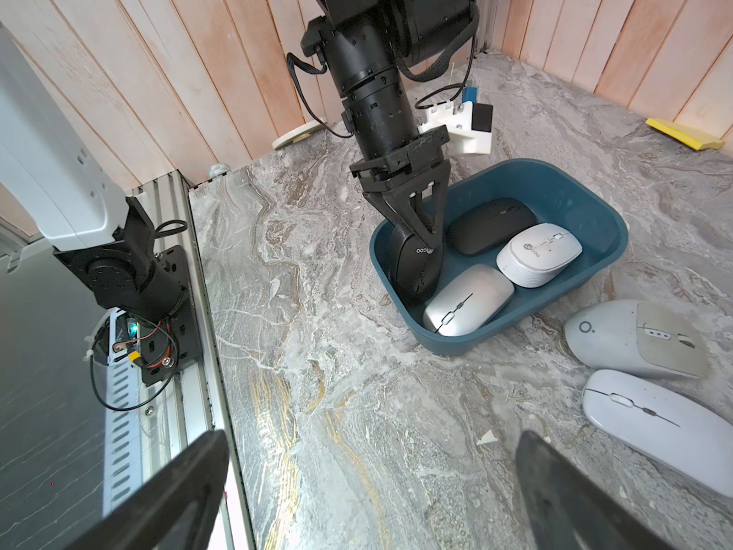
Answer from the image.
**Question:** In the camera's view, which way, left or right, should the silver mouse at (478, 293) be pushed to move it away from the gripper?
Options: left | right
**Answer:** right

**Question:** In a mirror-image copy of the picture, is the white mouse at (637, 411) farther left than the silver mouse at (478, 293)?
Options: no | yes
**Answer:** yes

**Question:** To place a caption next to the white mouse at (637, 411) outside the gap between the white mouse at (637, 411) and the gripper, should it sit to the right or left of the white mouse at (637, 411)?
Options: right | left
**Answer:** right

